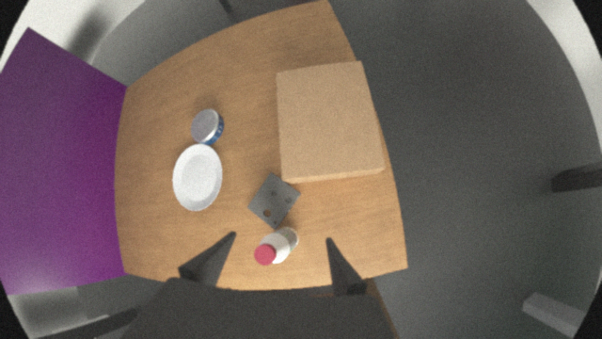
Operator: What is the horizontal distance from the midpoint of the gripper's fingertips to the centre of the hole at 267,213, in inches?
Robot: Around 3.6 in.
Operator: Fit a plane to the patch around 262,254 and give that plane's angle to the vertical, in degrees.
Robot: Around 90 degrees.
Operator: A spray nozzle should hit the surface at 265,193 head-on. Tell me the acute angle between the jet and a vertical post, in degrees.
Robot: Around 0 degrees.
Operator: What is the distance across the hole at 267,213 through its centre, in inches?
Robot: Around 0.6 in.
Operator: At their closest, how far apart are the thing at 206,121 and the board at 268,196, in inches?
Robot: Around 6.2 in.
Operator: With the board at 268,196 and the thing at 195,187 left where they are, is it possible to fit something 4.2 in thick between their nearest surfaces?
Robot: Nope.
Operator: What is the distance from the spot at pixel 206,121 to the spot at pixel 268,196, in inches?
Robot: Around 9.0 in.
